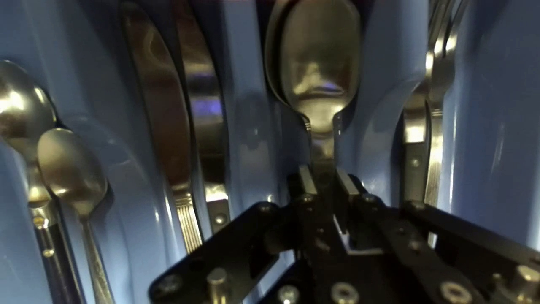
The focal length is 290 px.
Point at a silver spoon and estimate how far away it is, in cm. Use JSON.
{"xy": [321, 59], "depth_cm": 13.4}
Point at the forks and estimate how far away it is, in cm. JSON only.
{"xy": [441, 84], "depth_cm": 16.0}
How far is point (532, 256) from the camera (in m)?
0.089
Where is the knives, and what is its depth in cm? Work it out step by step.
Position in the image: (164, 110)
Opposite edges: (150, 129), (189, 119)
Size in the image = √((189 − 150)² + (129 − 119)²) = 40 px
Actual size ≈ 2.0 cm
Distance = focal length × actual size / size in the image = 290 × 2.0 / 40 = 14.5 cm
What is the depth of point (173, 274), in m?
0.087
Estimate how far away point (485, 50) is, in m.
0.152
